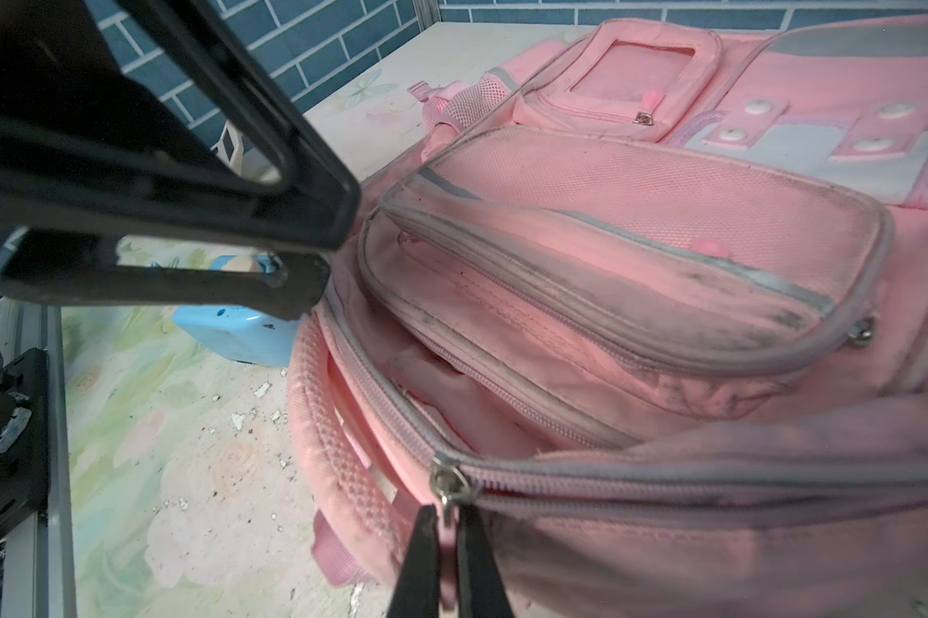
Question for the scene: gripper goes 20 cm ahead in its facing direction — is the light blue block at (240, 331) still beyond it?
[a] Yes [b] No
b
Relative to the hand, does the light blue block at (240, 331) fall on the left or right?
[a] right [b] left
b
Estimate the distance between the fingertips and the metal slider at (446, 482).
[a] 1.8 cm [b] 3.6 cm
a
